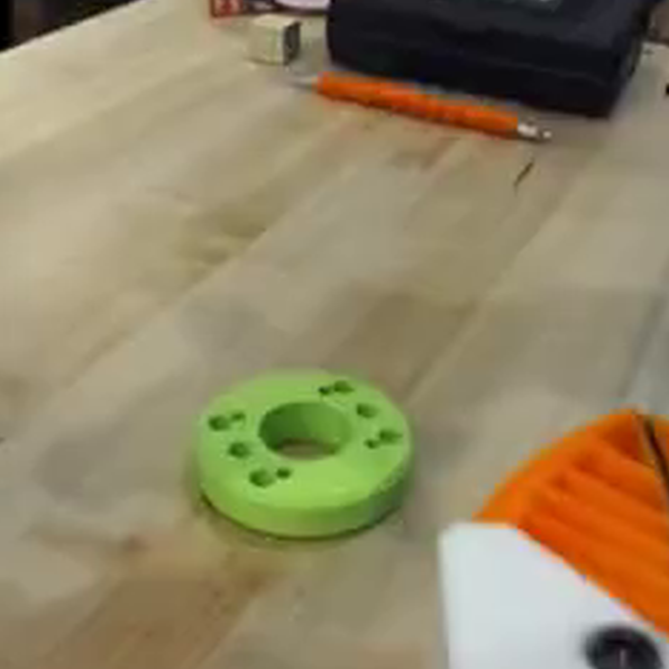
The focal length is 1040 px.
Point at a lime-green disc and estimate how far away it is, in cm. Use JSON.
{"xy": [304, 441], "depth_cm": 44.0}
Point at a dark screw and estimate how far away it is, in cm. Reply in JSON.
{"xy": [621, 653], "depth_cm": 11.5}
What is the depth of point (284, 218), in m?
0.614
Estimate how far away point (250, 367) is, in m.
0.489
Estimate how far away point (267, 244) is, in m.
0.586
